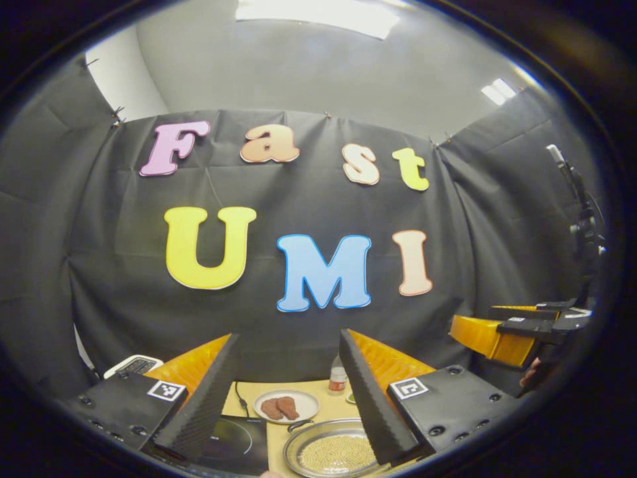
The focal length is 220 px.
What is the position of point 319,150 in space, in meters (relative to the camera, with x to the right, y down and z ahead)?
(0.016, -0.450, 0.878)

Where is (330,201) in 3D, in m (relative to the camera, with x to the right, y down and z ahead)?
(0.049, -0.168, 0.832)

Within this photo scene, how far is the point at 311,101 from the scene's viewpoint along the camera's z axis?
6.971 feet

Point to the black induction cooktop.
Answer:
[243,435]

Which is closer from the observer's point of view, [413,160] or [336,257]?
[336,257]

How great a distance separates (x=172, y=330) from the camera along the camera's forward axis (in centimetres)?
56.5

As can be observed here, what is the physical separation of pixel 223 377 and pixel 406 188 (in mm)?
1069

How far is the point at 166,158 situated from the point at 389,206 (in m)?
1.018

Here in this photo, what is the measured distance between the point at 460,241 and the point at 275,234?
93.2cm

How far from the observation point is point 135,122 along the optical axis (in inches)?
25.25

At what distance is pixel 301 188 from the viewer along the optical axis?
811 mm

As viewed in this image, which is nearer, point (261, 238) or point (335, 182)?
point (261, 238)

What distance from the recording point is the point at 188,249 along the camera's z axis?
0.639m

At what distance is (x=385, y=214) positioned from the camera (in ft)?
2.918

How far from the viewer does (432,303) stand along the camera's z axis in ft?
2.705

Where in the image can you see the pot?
[329,453]

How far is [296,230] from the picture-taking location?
0.772 meters

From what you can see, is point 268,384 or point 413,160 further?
point 413,160

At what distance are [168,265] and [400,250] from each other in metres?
0.910
